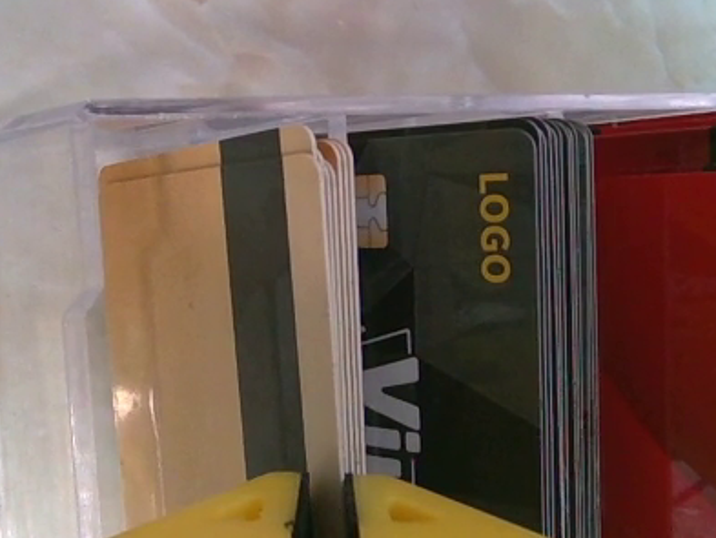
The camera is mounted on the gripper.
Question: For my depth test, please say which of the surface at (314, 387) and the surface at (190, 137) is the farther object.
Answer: The surface at (190, 137).

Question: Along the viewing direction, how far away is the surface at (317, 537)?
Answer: 9.0cm.

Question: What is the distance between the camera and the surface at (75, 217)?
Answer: 13.0cm.

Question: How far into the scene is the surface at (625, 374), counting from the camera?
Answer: 11.0cm.

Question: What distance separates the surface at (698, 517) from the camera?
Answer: 10.8cm.

